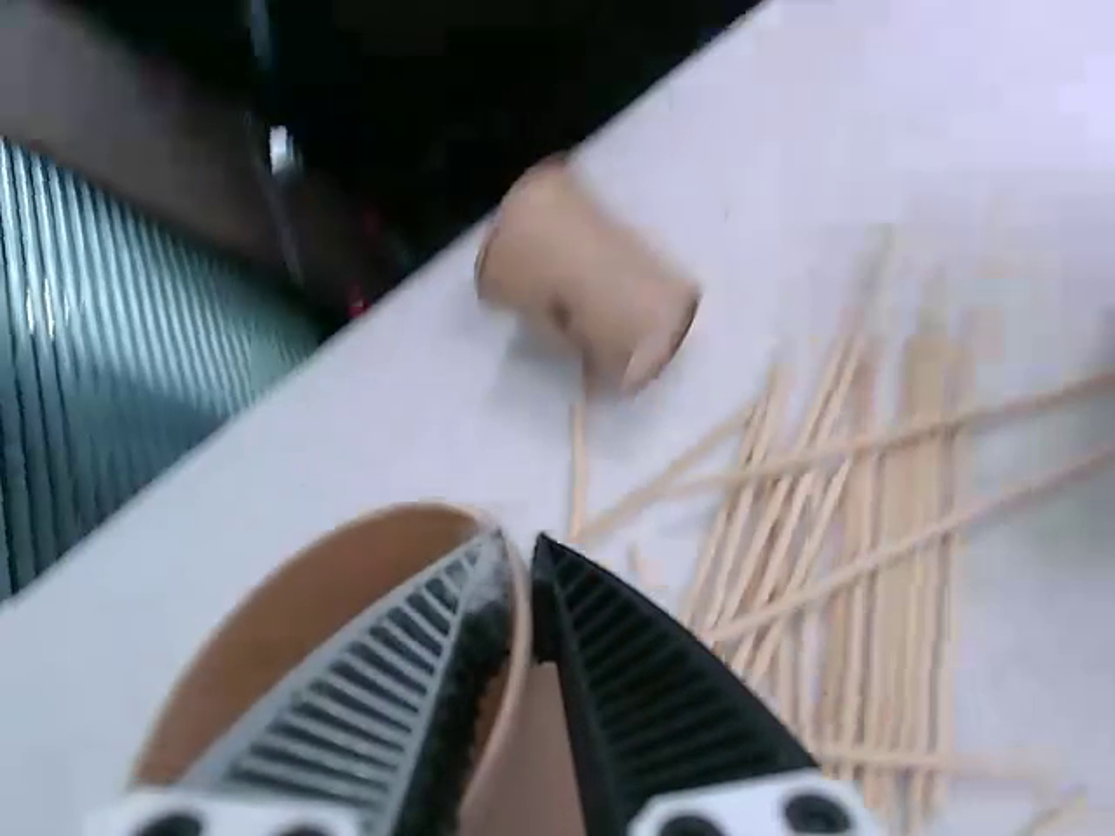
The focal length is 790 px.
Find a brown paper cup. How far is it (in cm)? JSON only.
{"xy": [560, 262], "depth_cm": 31.3}
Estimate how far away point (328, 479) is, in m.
0.397
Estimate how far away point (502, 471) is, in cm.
36.5
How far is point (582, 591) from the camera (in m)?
0.124
